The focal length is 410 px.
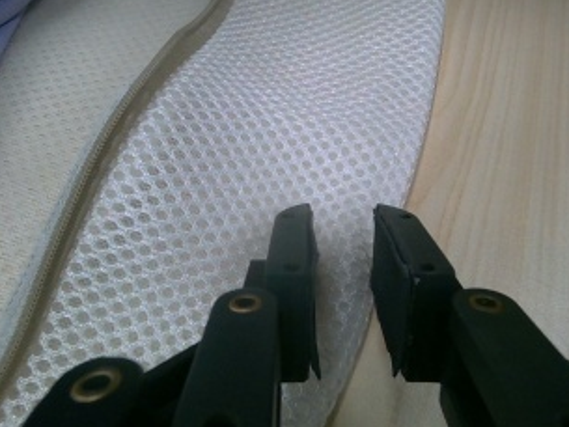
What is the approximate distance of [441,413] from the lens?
0.333ft

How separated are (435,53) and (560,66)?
0.051m

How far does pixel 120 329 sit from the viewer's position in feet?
0.366

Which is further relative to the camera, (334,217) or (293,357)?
(334,217)

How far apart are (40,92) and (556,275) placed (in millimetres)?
184

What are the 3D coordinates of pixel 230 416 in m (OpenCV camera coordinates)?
(-0.006, 0.025, 0.049)

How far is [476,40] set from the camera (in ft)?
0.519

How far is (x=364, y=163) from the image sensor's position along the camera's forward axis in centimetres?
13.0

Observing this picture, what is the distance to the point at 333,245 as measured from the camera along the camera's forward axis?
107mm

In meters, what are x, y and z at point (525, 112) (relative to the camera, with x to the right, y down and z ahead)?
(0.088, -0.037, 0.143)

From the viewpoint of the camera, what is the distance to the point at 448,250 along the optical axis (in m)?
0.118

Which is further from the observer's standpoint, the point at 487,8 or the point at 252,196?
the point at 487,8

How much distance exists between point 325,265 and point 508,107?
0.096 meters

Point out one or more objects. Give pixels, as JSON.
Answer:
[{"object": "beige zipper", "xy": [97, 155]}]

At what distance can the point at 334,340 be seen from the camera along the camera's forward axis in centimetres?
10.9

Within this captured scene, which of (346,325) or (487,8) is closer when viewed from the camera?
(346,325)

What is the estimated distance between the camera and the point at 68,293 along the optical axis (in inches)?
4.47

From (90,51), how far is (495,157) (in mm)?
154
